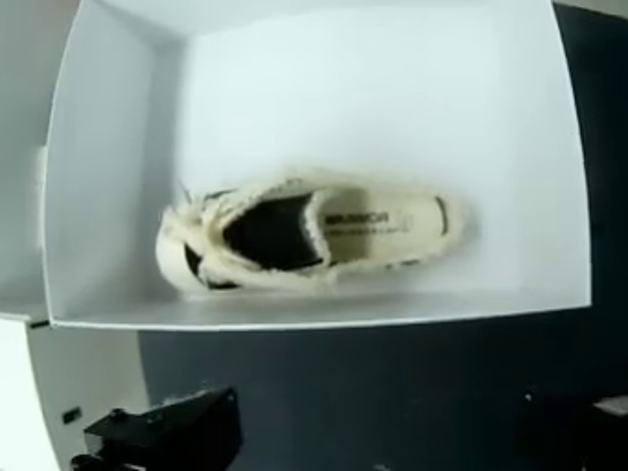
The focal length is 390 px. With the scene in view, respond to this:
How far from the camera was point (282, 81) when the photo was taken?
0.360 meters

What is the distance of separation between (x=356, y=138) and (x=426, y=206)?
0.310 ft

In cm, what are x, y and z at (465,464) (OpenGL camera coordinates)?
(14.0, -22.4, -31.1)

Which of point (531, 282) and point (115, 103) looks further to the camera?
point (115, 103)

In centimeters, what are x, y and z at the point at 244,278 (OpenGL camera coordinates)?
(-4.9, -3.0, -27.0)

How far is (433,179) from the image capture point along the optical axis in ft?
1.075

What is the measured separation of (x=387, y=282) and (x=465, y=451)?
0.185 meters

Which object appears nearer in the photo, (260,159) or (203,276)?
(203,276)

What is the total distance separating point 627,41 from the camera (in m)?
0.289

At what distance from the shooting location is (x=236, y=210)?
28.1 cm

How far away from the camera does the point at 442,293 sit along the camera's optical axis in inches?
12.50

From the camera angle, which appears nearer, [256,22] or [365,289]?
[365,289]

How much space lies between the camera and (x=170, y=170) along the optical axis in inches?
15.05

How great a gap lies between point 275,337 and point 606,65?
44.2 centimetres

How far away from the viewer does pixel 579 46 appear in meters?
0.302

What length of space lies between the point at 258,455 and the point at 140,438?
0.343 m

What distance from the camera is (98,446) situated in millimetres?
62

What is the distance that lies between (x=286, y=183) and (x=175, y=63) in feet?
0.805

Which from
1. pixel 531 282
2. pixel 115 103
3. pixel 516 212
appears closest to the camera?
pixel 531 282

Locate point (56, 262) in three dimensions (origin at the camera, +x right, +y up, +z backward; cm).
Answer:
(-21.3, -1.7, -26.7)

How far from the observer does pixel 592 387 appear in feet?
0.940

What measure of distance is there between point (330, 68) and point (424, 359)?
0.286m

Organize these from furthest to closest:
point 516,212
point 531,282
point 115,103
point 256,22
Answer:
point 256,22 > point 115,103 > point 516,212 > point 531,282
